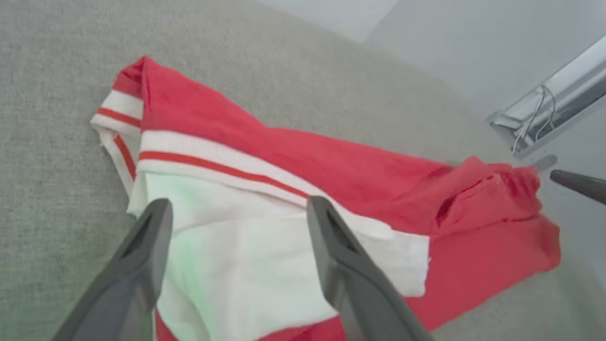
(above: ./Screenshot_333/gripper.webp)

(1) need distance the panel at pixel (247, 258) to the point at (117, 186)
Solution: Approximately 67 mm
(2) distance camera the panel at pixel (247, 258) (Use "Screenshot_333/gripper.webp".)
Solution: Approximately 136 mm
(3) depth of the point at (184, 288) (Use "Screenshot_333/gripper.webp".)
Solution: Approximately 121 mm
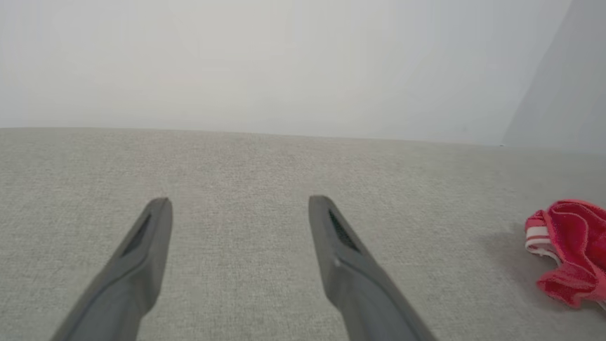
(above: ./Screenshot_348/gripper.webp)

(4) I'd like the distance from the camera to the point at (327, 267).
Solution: Approximately 87 mm
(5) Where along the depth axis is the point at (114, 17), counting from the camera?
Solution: Approximately 489 mm
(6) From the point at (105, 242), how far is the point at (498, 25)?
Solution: Approximately 733 mm
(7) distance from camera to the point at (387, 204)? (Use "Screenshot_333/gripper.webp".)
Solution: Approximately 234 mm
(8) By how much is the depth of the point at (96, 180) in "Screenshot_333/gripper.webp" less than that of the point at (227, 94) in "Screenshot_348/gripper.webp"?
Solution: 465 mm
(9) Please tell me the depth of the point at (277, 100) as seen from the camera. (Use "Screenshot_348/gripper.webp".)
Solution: Approximately 636 mm
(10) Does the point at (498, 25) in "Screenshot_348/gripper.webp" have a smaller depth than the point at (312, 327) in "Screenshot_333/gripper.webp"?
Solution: No
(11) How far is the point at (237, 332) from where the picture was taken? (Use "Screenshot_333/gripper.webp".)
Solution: Approximately 127 mm
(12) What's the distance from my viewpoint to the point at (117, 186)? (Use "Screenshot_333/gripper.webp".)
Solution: Approximately 145 mm
